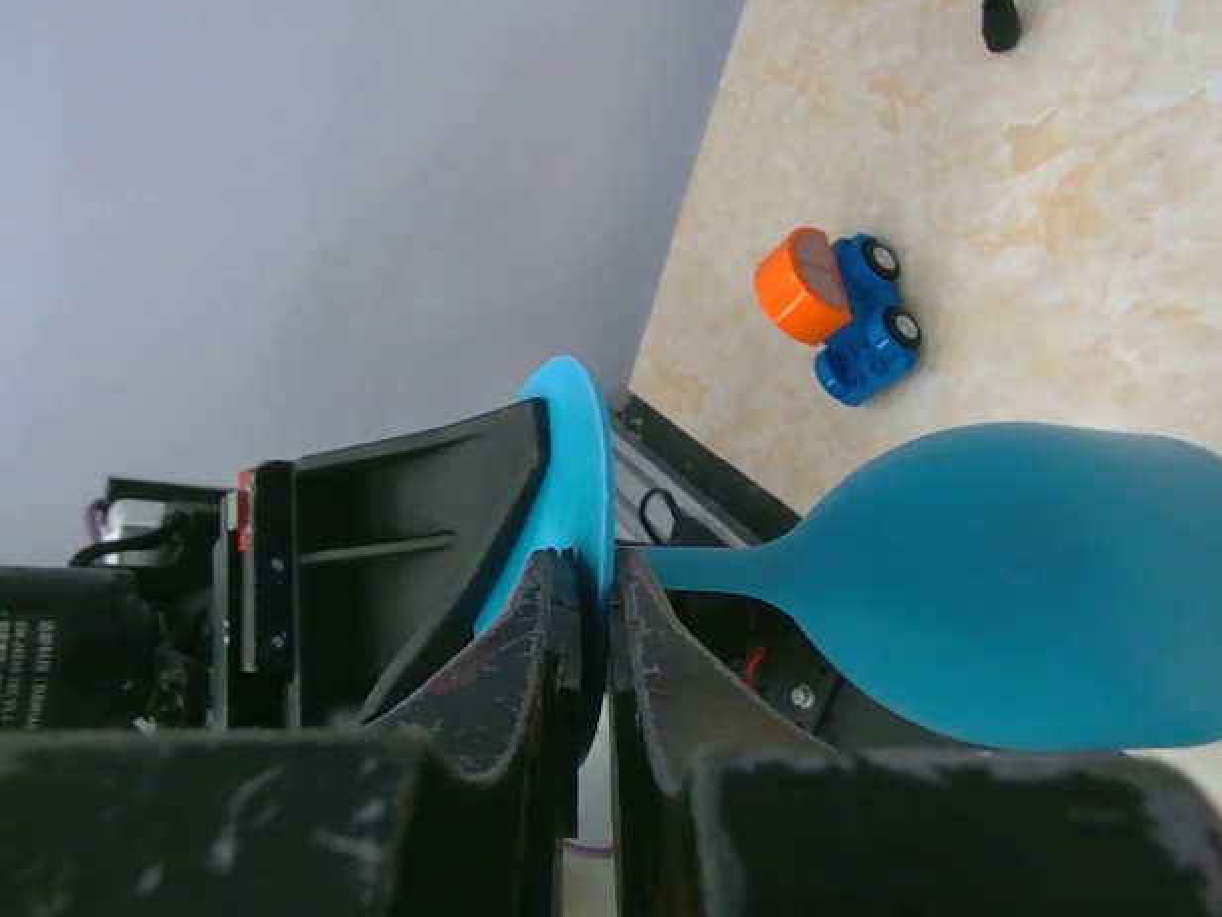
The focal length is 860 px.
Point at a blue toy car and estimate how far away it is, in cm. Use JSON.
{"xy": [826, 282], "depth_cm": 48.2}
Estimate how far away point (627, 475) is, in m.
0.74
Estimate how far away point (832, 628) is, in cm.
17.6
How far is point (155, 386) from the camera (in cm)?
66.0
